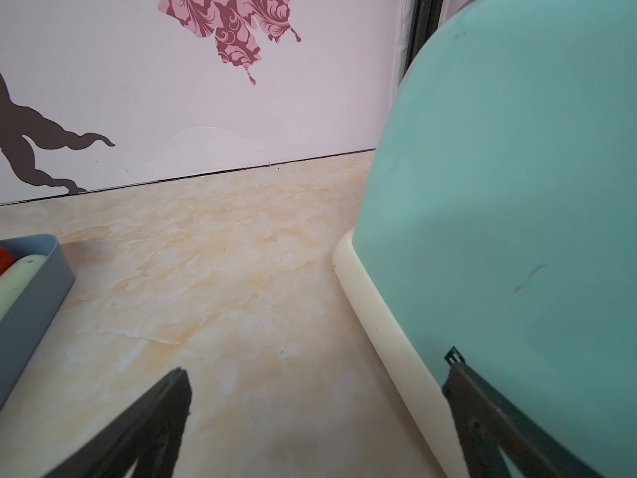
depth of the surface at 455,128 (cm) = 11.2
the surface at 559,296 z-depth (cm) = 8.5
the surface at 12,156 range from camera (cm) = 37.8
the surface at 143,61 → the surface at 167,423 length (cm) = 44.2
